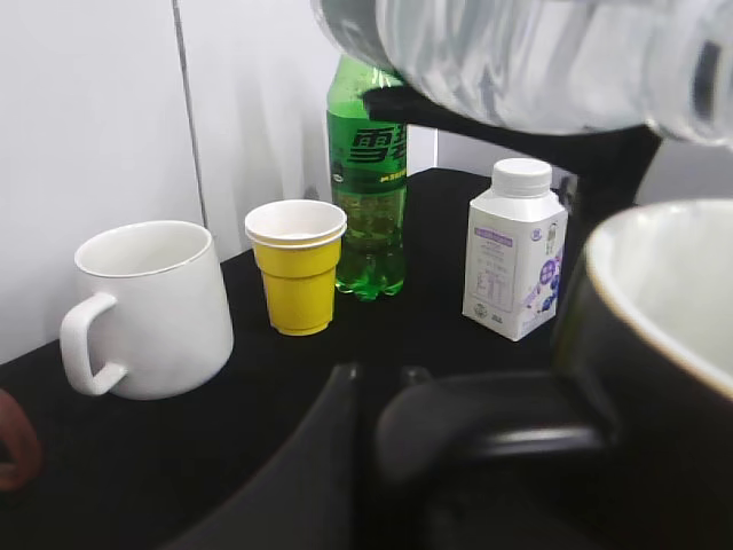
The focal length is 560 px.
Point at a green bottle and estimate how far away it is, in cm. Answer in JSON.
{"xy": [368, 151], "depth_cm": 42.1}
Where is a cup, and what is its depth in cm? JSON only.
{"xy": [149, 337], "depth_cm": 33.9}
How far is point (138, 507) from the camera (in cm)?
28.1
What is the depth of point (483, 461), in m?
0.07
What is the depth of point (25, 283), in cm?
39.5
